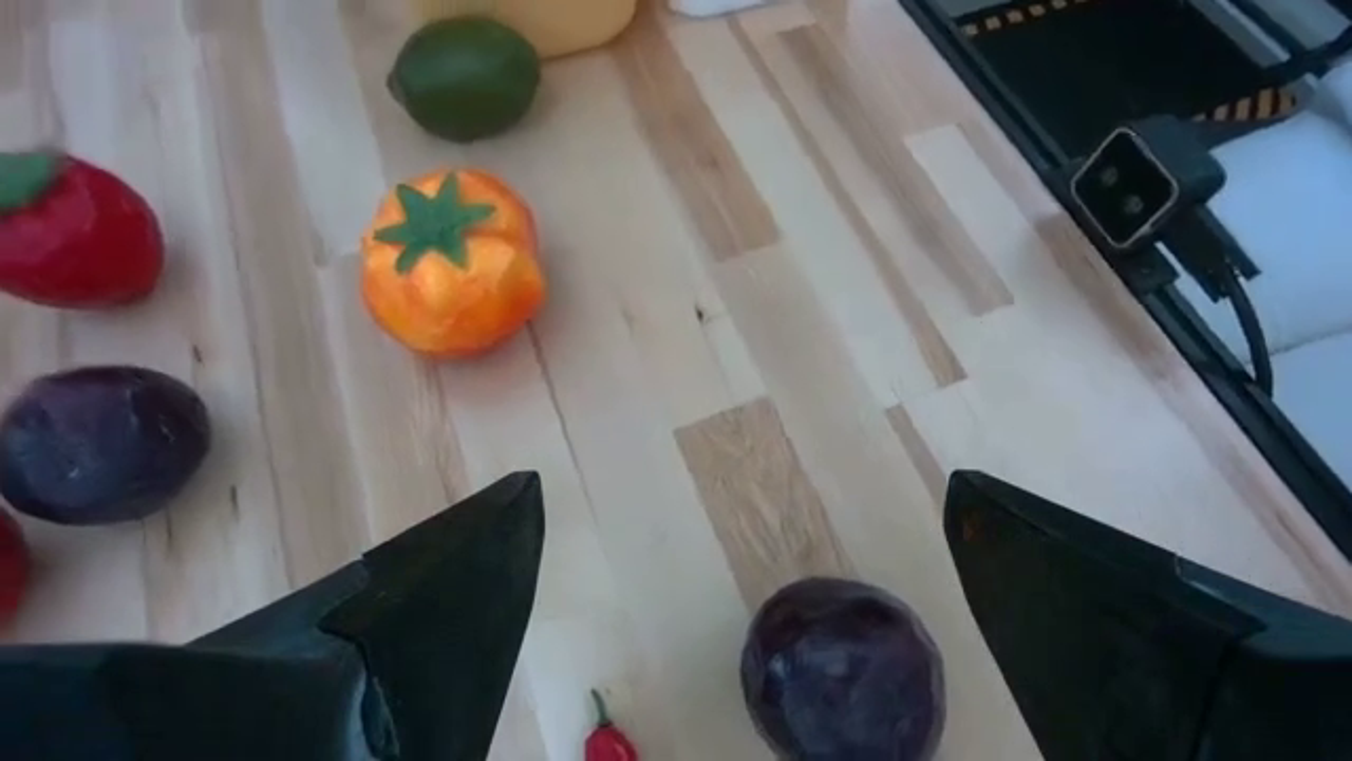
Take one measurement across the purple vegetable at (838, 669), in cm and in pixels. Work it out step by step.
True size: about 6.4 cm
Edges: (740, 669), (943, 669)
Size in the image = 943 - 740 = 203 px
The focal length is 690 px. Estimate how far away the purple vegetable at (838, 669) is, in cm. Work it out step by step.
Depth = focal length * true size / size in the image = 690 * 6.4 / 203 = 21.8 cm
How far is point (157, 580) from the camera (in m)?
0.27
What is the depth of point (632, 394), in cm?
30.2
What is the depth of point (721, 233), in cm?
33.9
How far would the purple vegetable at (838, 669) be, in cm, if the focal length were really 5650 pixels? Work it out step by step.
Depth = focal length * true size / size in the image = 5650 * 6.4 / 203 = 178.1 cm
